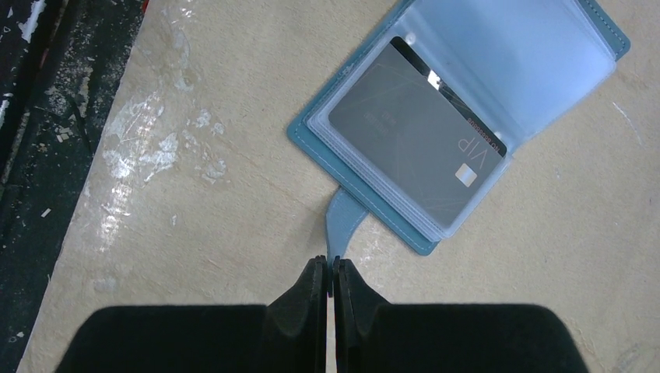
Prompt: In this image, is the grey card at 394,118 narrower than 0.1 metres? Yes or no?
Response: yes

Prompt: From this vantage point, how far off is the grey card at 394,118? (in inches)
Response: 7 inches

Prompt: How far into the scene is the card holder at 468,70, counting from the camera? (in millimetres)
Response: 161 millimetres

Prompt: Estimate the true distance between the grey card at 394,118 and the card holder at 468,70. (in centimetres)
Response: 4 centimetres

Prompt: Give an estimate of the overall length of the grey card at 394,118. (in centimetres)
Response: 8 centimetres

